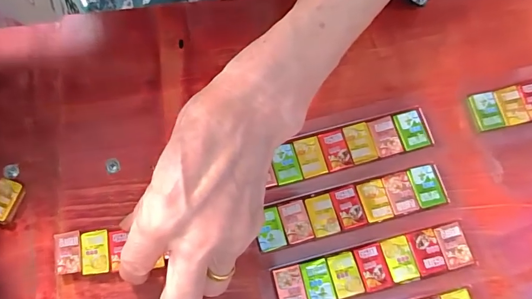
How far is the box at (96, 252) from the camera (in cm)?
23.0
